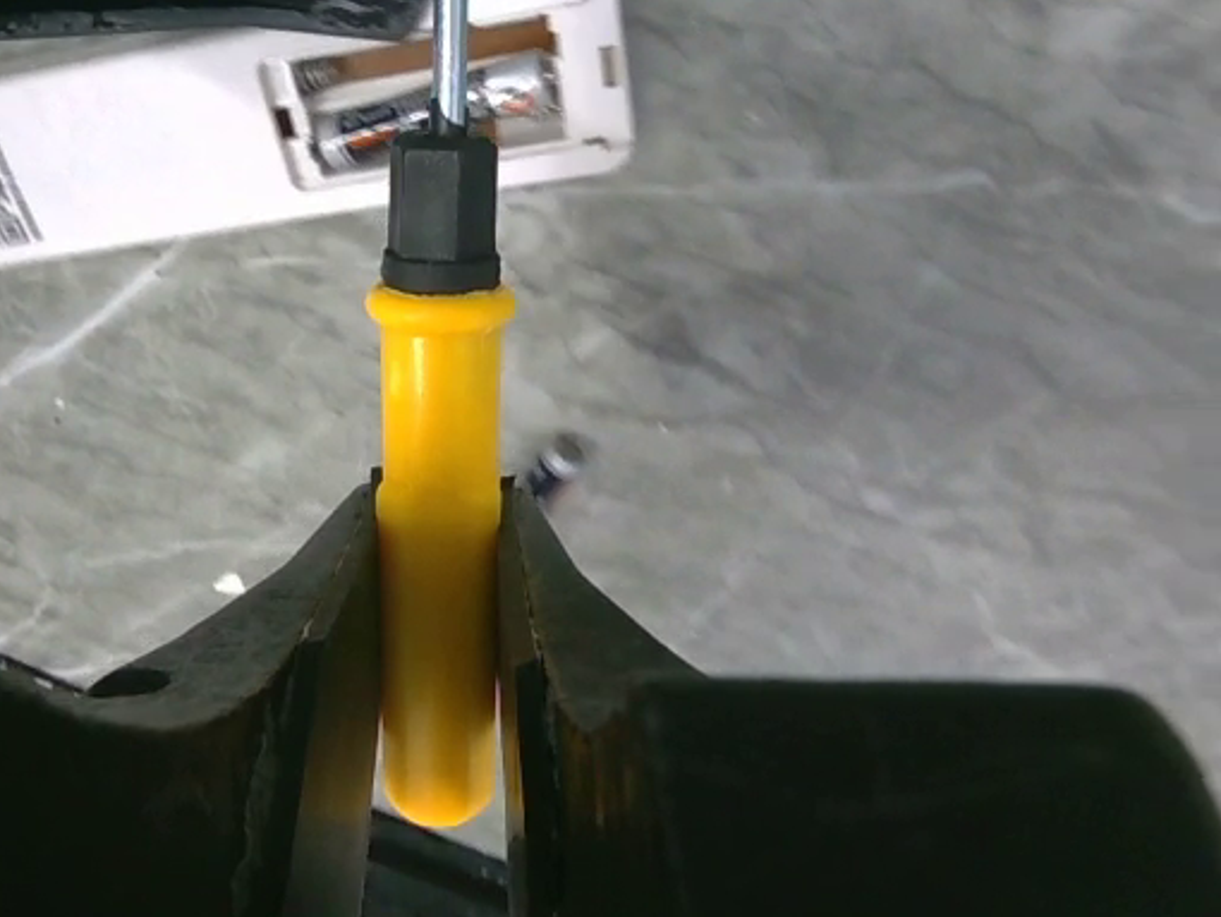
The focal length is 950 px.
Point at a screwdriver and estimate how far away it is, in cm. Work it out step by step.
Location: (444, 310)
Edge pixels: (379, 324), (503, 324)
Size in the image = 503 - 379 = 124 px
Actual size ≈ 1.6 cm
Depth = focal length × actual size / size in the image = 950 × 1.6 / 124 = 12.3 cm
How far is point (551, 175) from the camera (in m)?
0.180
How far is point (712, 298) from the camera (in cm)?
20.0
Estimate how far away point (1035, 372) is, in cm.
20.3
